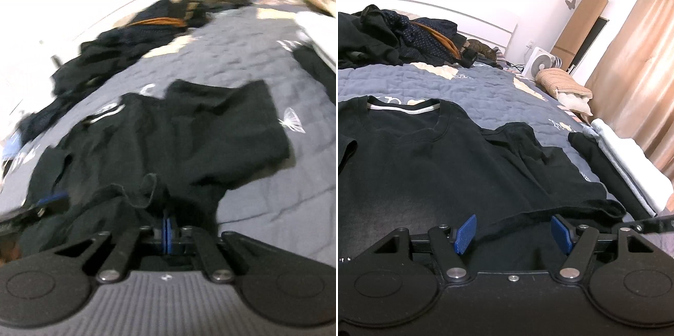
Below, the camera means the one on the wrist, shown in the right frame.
the cushion at (562, 85) or the black T-shirt at (426, 165) nearer camera = black T-shirt
the surface at (561, 175) or the fan at (540, 63) nearer camera = surface at (561, 175)
the surface at (587, 111) or the surface at (650, 160) nearer camera = surface at (650, 160)
the surface at (607, 124) or the surface at (500, 199) nearer camera = surface at (500, 199)
Euclidean the black T-shirt at (426, 165)–the fan at (540, 63) (feet) = 5.6
